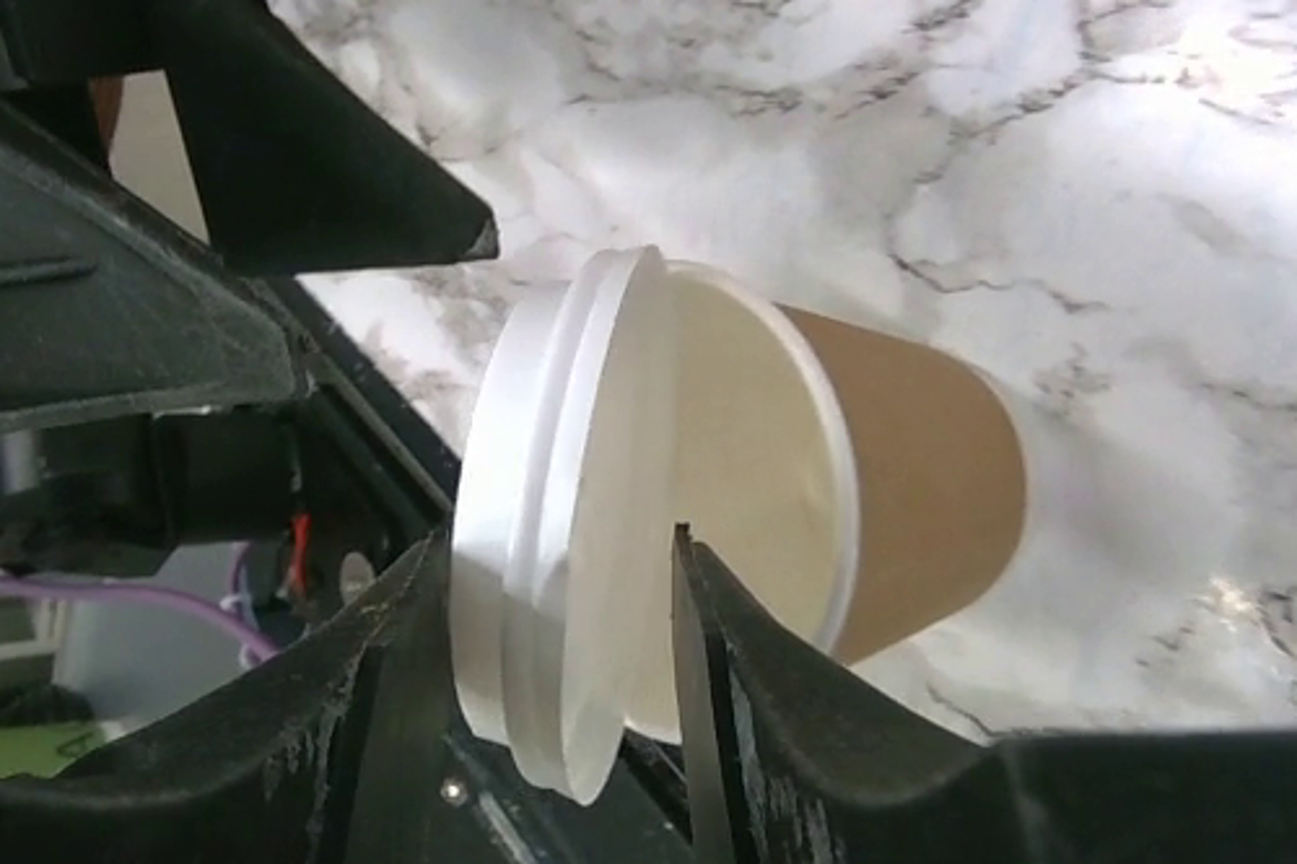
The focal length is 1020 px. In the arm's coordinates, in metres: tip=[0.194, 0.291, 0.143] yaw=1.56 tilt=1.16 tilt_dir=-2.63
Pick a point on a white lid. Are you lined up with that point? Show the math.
White lid: pixel (564, 489)
Spot straight below the gripper: (619, 561)
Gap right in the picture: about 0.015 m (measured in the arm's xy plane; from this camera angle, the point appears left of the landing spot)
Gap up in the picture: about 0.011 m
Picture right, in the arm's axes = (cos(yaw), sin(yaw)) = (cos(1.56), sin(1.56)) = (0.011, 1.000)
Picture up, in the arm's axes = (-sin(yaw), cos(yaw)) = (-1.000, 0.011)
Move = gap right * picture right + gap up * picture up = 0.015 * (0.011, 1.000) + 0.011 * (-1.000, 0.011) = (-0.011, 0.015) m
Target = tip + move = (0.194, 0.291) + (-0.011, 0.015) = (0.183, 0.306) m
Distance to move = sqrt((-0.011)^2 + 0.015^2) = 0.019 m
Lined up (within 0.02 m)? 0.019 < 0.02, so yes
